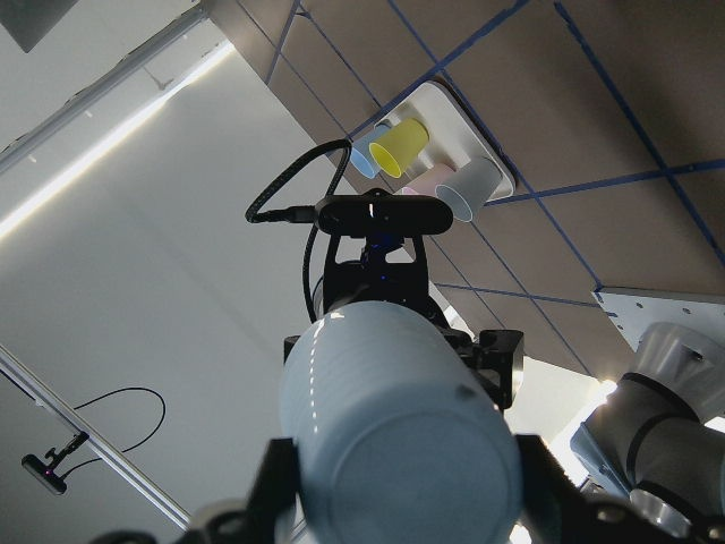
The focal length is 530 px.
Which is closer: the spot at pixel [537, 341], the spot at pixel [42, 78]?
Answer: spot at pixel [537, 341]
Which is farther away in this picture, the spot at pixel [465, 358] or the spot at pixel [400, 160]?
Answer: spot at pixel [400, 160]
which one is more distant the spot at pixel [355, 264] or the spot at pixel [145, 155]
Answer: spot at pixel [145, 155]
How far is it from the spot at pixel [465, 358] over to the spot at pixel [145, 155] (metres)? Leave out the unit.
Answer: 2.263
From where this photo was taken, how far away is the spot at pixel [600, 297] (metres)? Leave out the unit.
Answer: 0.848
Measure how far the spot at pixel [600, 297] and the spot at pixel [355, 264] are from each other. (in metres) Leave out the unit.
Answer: 0.616
